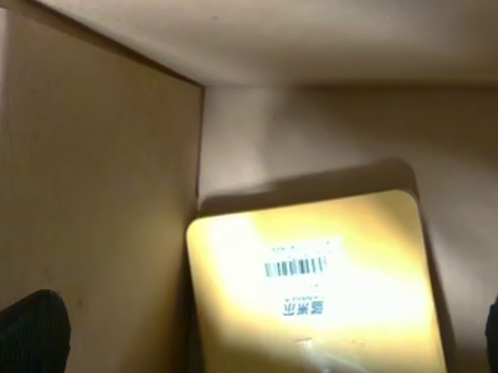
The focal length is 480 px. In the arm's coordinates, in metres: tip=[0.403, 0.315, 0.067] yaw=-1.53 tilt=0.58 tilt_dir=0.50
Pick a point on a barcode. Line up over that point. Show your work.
Barcode: at (296, 268)
Going straight down, the gripper lands at: (323, 279)
Error right in the picture ≈ -0.009 m
Error up in the picture ≈ 0.003 m
Picture right, in the arm's axes = (cos(yaw), sin(yaw)) = (cos(-1.53), sin(-1.53)) = (0.041, -0.999)
Picture up, in the arm's axes = (-sin(yaw), cos(yaw)) = (0.999, 0.041)
Move = error right × picture right + error up × picture up = -0.009 × (0.041, -0.999) + 0.003 × (0.999, 0.041) = (0.003, 0.009) m
Goal = tip + move = (0.403, 0.315) + (0.003, 0.009) = (0.406, 0.324) m
Length of the move = √(0.003² + 0.009²) = 0.009 m
Lined up already (within 0.02 m)? 0.009 < 0.02, so yes
